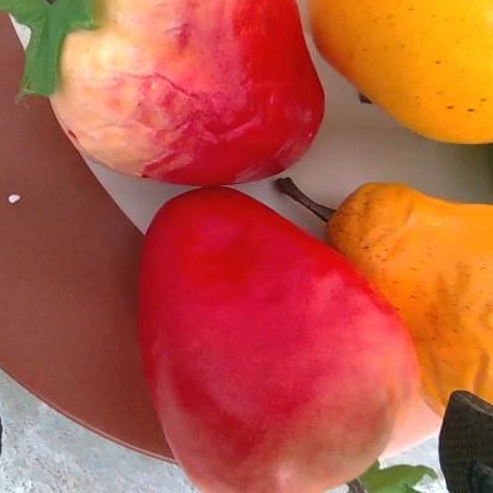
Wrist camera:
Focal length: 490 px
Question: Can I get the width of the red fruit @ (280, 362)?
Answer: About 7.0 centimeters

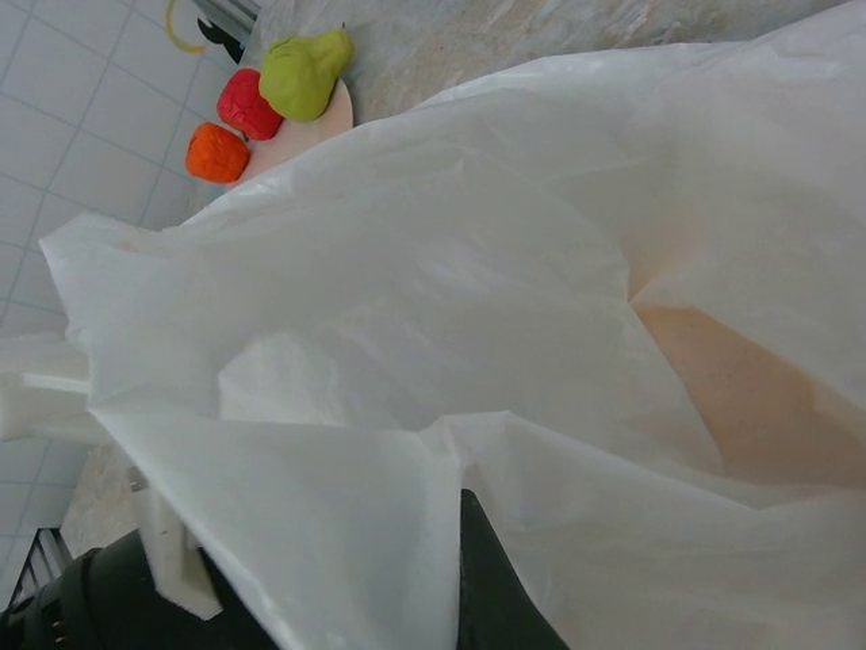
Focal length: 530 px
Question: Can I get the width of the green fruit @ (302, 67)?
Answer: About 5.8 centimeters

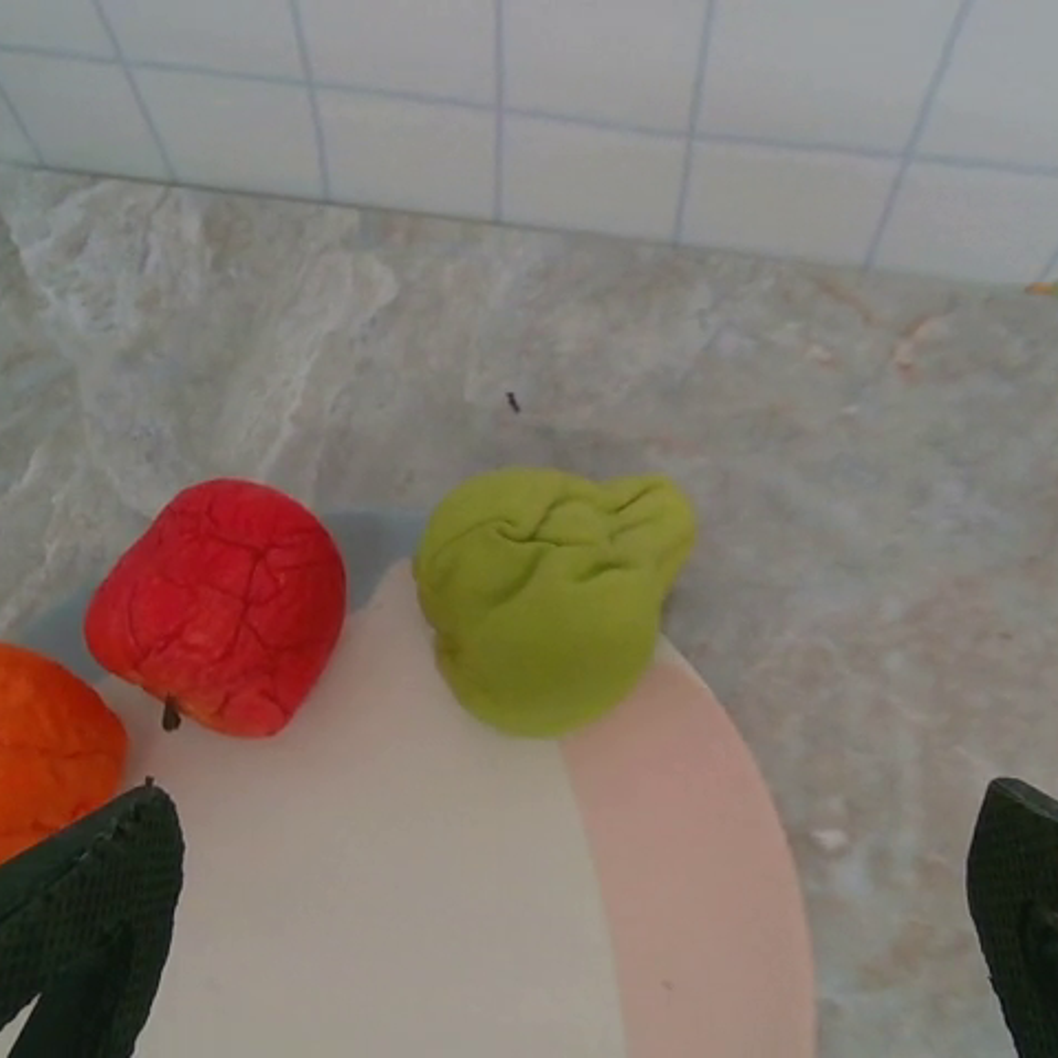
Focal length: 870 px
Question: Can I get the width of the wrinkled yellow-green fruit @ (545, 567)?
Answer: About 5.9 centimeters

